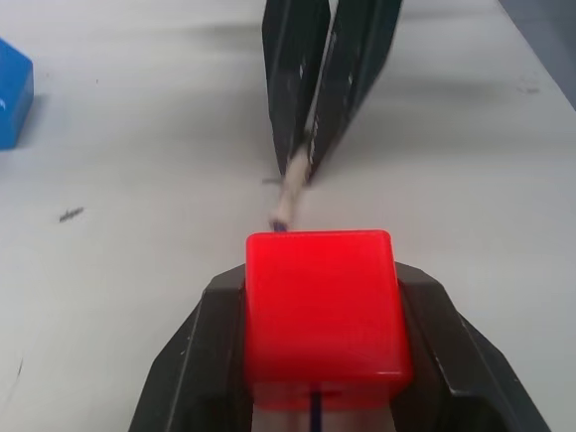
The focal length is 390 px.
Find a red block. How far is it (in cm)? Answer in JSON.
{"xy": [325, 332], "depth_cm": 6.9}
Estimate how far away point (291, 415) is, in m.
0.09
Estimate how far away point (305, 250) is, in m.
0.08
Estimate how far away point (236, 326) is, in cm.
6.7
